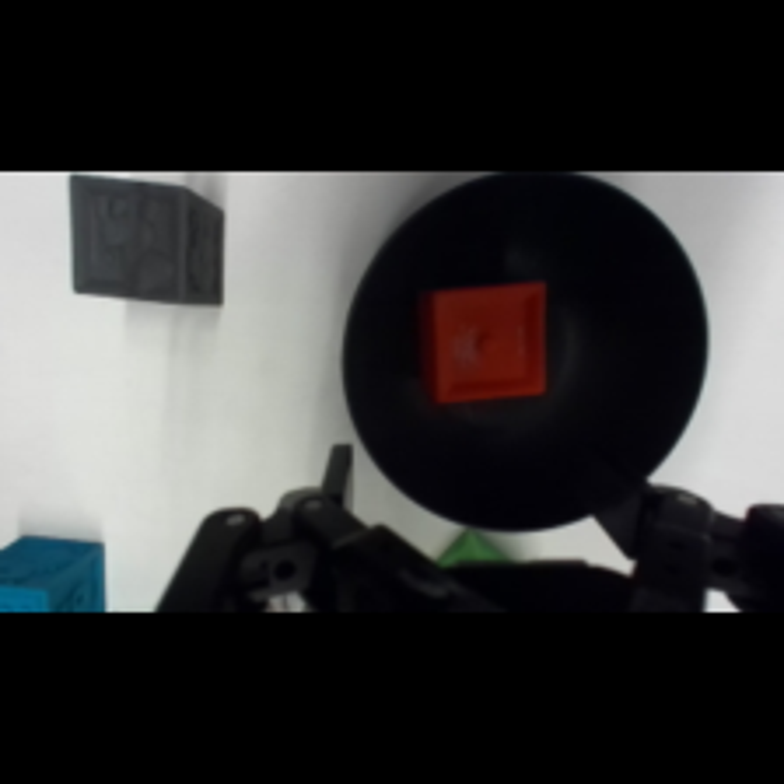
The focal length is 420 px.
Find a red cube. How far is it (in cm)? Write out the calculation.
Location: (477, 344)
Endpoints: (426, 349), (544, 338)
Span in the image = sqrt((544 - 426)^2 + (349 - 338)^2) = 119 px
Real span: about 6.1 cm
Depth = focal length * real span / span in the image = 420 * 6.1 / 119 = 21.5 cm
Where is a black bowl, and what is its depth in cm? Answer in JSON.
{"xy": [628, 323], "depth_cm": 23.4}
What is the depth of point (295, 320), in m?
0.260
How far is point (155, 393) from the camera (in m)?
0.268
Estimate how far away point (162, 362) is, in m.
0.264
